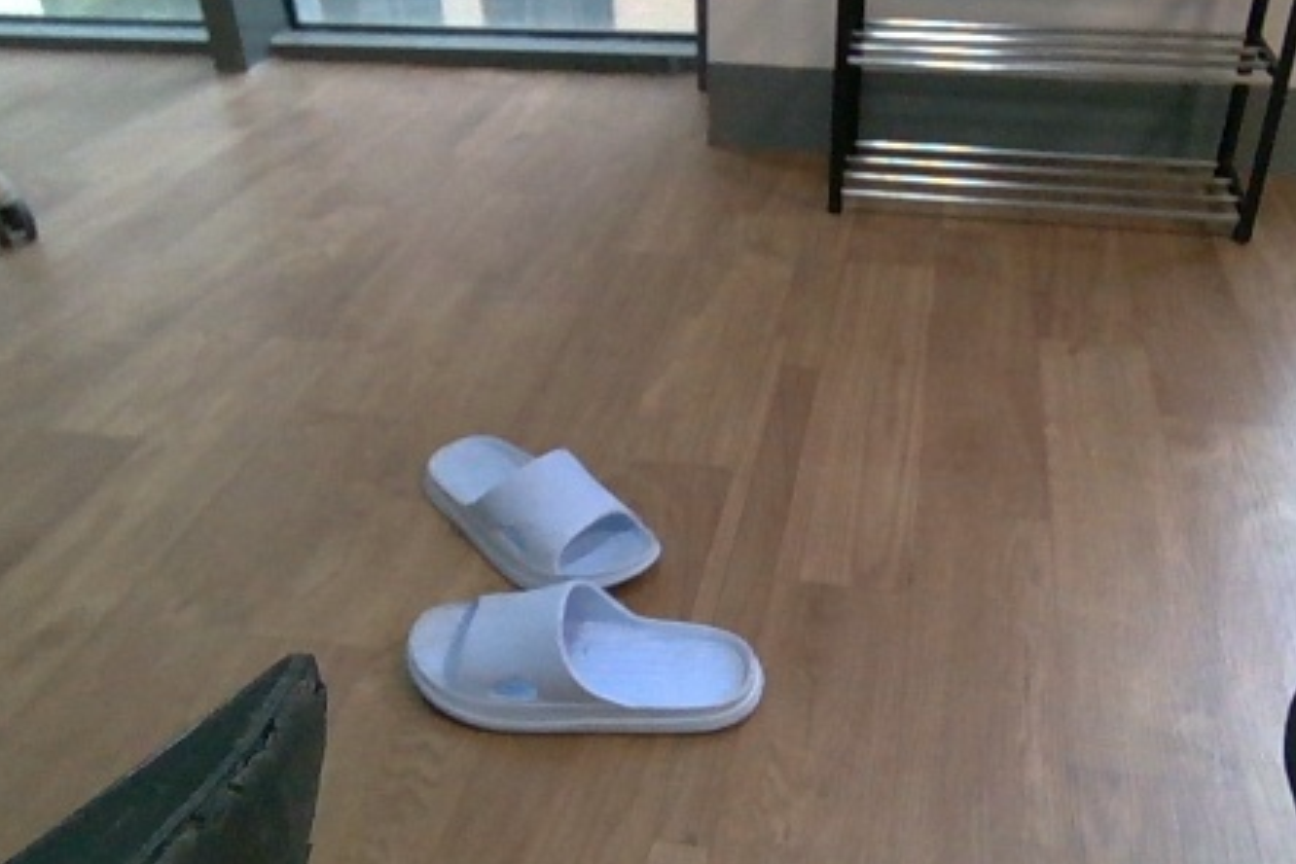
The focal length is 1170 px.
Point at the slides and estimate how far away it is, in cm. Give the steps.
Location: (541, 509)
Edge pixels: (489, 562), (586, 465)
Span in the image = √((586 − 489)² + (562 − 465)²) = 137 px
Real span ≈ 10.7 cm
Depth = focal length × real span ÷ span in the image = 1170 × 10.7 ÷ 137 = 91.4 cm
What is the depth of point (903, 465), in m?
1.00
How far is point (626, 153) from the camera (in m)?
1.67
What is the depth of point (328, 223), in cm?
147.6
